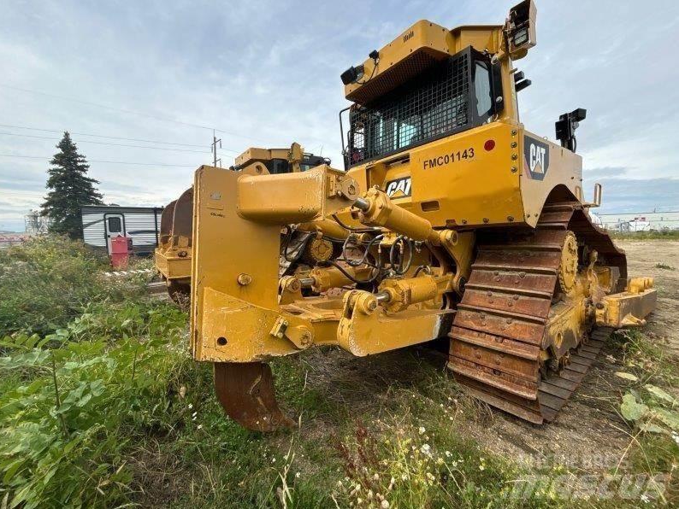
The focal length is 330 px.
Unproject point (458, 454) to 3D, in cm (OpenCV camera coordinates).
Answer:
(68, 113, 188)

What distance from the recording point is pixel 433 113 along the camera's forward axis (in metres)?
3.06

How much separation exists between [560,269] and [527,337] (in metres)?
0.78

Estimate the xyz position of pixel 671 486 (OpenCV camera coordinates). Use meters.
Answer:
(1.59, 1.11, 1.60)

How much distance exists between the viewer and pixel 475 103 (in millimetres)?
2749

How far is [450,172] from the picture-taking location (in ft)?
8.58

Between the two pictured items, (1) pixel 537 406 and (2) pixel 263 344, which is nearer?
(2) pixel 263 344

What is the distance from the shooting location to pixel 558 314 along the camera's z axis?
2.65 metres

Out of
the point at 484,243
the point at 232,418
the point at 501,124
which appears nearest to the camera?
the point at 232,418

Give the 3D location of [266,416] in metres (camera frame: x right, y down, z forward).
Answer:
(-0.46, 1.01, 2.07)

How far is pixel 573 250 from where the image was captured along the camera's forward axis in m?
2.89

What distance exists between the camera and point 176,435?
209 centimetres

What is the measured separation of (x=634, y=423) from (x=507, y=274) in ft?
4.01

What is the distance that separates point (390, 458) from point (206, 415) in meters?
1.23

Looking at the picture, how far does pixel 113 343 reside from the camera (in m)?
3.63

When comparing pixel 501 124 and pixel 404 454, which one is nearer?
pixel 404 454

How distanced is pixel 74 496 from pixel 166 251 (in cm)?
382

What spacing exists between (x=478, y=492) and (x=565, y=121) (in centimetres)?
382

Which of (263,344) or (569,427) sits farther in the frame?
(569,427)

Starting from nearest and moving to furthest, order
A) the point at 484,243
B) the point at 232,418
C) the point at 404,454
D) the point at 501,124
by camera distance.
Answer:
1. the point at 404,454
2. the point at 232,418
3. the point at 501,124
4. the point at 484,243

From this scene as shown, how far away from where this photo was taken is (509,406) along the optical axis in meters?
2.30

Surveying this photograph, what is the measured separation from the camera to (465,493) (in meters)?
1.59

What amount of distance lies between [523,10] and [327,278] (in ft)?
8.67
